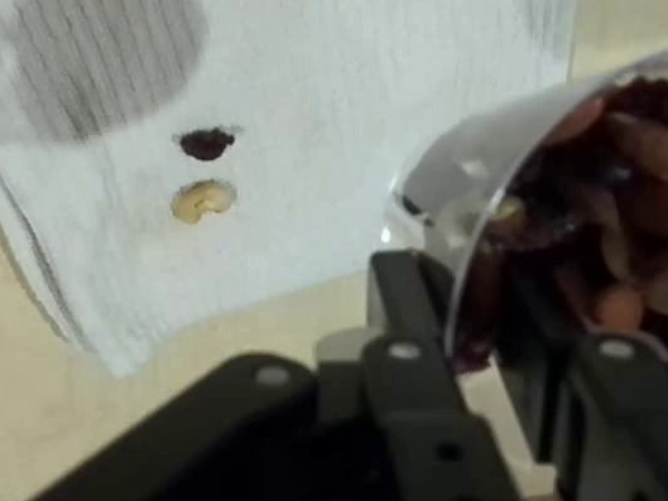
Out of the surface at (360, 38) and the surface at (392, 360), which is closer in? Answer: the surface at (392, 360)
camera to the surface at (172, 205) distance pls
Roughly is fine. Answer: roughly 14 inches
From where the camera stands, is the surface at (280, 314) or the white cloth located at (355, 48) closer? Answer: the white cloth located at (355, 48)
Depth comparison between the surface at (78, 186) and the surface at (594, 213): which is farther? Answer: the surface at (78, 186)
What's the depth of the surface at (200, 82) in this frame? Roughly is fine. Answer: roughly 13 inches
Say how far the surface at (78, 186) is from the white cloth located at (355, 48). Roughly is fine. Answer: roughly 4 inches
